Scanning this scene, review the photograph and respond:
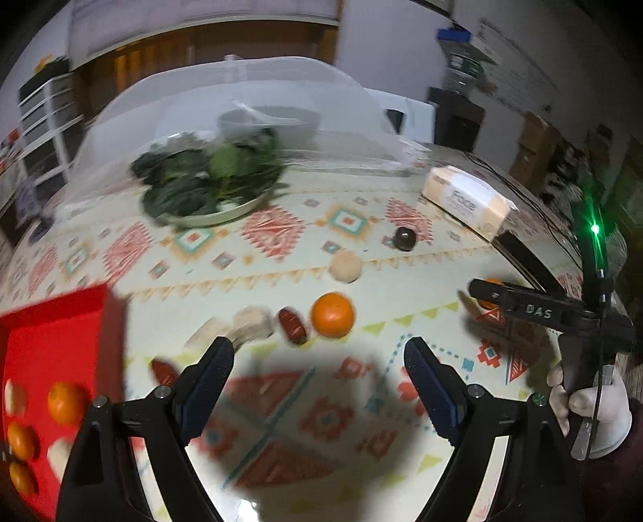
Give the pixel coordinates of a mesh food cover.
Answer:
[241,109]

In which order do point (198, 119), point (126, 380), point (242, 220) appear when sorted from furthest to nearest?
point (198, 119) → point (242, 220) → point (126, 380)

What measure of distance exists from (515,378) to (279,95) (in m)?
0.554

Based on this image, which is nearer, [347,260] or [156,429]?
[156,429]

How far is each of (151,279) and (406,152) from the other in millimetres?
433

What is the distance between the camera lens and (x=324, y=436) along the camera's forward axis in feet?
0.452

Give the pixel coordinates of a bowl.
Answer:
(269, 125)

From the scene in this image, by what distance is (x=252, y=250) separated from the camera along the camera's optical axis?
0.247 metres

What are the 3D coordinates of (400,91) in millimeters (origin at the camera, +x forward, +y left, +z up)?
(1181, -505, 1129)

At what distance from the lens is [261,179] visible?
0.266 meters

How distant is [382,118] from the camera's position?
0.371 m

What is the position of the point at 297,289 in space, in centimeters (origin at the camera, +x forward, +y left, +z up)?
(22.0, 2.0, -1.6)

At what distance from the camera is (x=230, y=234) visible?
0.855ft

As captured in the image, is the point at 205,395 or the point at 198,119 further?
the point at 198,119

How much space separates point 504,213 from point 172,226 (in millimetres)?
451

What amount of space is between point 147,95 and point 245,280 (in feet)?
1.404

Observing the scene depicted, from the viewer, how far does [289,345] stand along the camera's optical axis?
182 mm

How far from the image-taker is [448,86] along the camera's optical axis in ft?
3.699

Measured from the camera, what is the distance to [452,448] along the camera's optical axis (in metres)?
0.130
